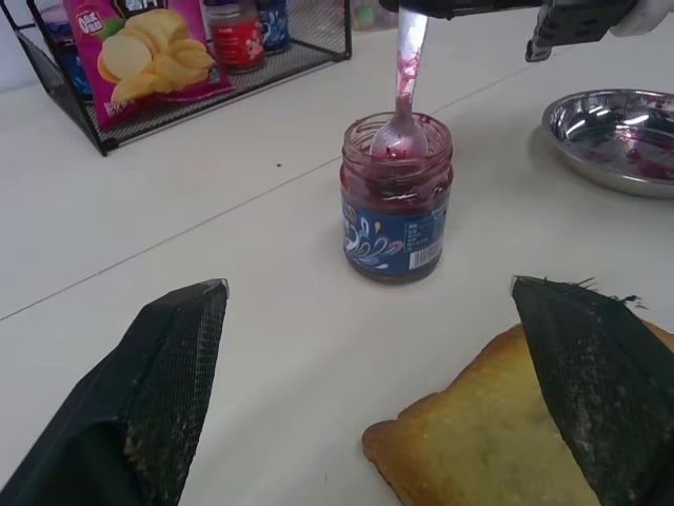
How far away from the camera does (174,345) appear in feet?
0.233

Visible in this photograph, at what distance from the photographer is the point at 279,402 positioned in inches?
7.32

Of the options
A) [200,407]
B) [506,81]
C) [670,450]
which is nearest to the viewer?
[670,450]

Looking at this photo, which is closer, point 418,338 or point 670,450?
point 670,450

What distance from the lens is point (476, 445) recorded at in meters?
0.149

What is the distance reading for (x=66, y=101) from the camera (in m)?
0.387

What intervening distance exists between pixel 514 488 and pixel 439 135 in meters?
0.148

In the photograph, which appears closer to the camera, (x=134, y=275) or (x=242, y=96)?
(x=134, y=275)

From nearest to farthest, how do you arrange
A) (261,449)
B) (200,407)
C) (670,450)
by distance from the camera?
(670,450), (200,407), (261,449)

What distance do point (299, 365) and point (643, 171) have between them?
0.274m

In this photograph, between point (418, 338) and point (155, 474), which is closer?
point (155, 474)

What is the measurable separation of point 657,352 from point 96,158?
0.406 metres

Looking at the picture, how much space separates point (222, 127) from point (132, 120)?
0.091m

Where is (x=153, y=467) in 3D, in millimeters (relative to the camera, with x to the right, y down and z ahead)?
(-28, 33, 64)

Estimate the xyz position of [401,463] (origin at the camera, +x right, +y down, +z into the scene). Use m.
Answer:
(0.023, 0.074, 0.147)

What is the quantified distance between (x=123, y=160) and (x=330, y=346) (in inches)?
10.38

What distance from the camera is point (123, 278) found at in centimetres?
25.0

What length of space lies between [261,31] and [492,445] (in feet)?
1.554

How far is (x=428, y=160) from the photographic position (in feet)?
0.620

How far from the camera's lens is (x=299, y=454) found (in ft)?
0.555

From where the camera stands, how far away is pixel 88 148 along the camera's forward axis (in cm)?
37.5

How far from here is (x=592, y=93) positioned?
1.096ft

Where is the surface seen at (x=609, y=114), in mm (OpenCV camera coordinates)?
(219, -114, 328)
